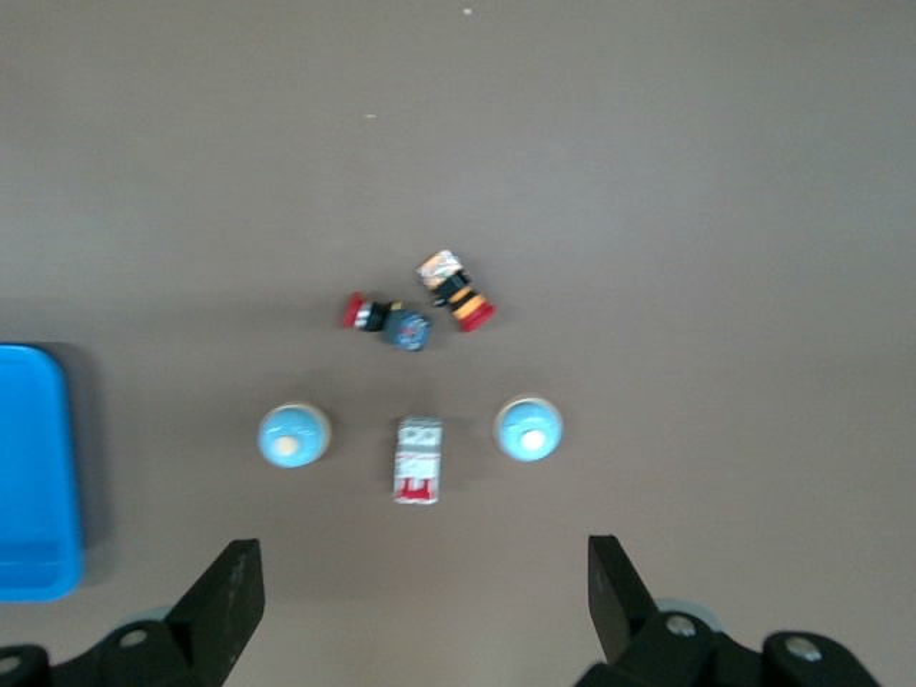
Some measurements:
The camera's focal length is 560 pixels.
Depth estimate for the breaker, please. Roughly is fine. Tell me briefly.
From where the picture was taken, the breaker is about 51 cm away.
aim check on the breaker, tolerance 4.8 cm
no
